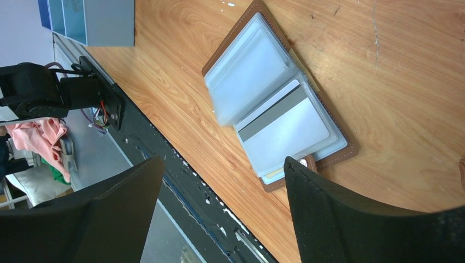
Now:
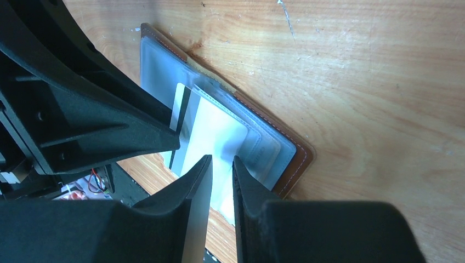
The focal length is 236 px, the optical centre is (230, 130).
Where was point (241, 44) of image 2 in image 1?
[332, 56]
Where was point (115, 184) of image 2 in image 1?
[123, 123]
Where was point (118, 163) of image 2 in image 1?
[137, 105]
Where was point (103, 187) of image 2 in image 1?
[105, 122]
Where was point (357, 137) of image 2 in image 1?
[390, 140]
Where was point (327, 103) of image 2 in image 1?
[379, 115]
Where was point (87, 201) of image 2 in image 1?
on the gripper
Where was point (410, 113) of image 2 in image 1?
[429, 135]
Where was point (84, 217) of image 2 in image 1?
on the gripper
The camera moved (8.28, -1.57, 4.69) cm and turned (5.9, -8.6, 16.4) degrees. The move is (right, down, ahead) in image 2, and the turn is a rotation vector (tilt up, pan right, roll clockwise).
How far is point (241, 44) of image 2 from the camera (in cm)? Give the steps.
Same point in image 1: (332, 56)
Lens distortion: small
Corrected for the turn = (332, 56) rotated by (-5.9, 8.6, -16.4) degrees = (349, 46)
Shift in x = 349 − 241 = 108 px
Pixels from centre = 349 − 230 = 119 px
Depth = (focal length × move right − pixels from centre × move ahead) / shift = (236 × 8.28 − 119 × 4.69) / 108 = (1954.08 − 558.11) / 108 = 1395.97 / 108 = 12.9 cm
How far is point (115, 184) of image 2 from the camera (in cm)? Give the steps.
Same point in image 1: (123, 123)
Lens distortion: small
Corrected for the turn = (123, 123) rotated by (-5.9, 8.6, -16.4) degrees = (168, 171)
Shift in x = 168 − 115 = 53 px
Pixels from centre = 168 − 230 = -62 px
Depth = (focal length × move right − pixels from centre × move ahead) / shift = (236 × 8.28 − (-62) × 4.69) / 53 = (1954.08 − (-290.78)) / 53 = 2244.86 / 53 = 42.4 cm
